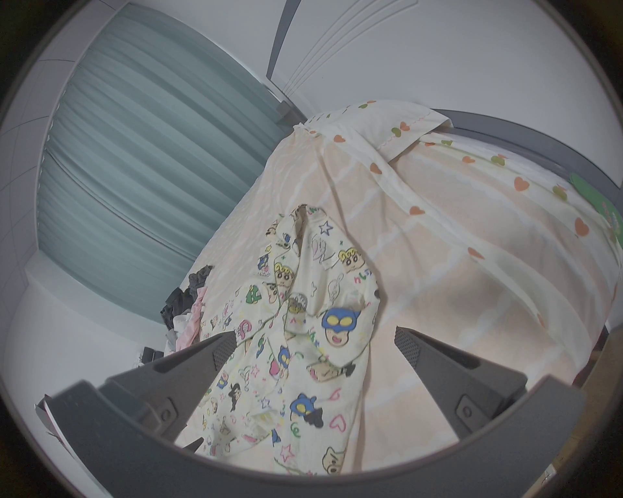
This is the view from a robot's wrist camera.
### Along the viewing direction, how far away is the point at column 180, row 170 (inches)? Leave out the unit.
44

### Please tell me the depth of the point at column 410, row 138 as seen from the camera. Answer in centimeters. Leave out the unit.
28

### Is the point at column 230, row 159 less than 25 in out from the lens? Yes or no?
no

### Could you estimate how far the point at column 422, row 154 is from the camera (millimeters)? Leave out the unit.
269

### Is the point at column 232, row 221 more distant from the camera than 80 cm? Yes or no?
yes

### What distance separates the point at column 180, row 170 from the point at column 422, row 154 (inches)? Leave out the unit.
66

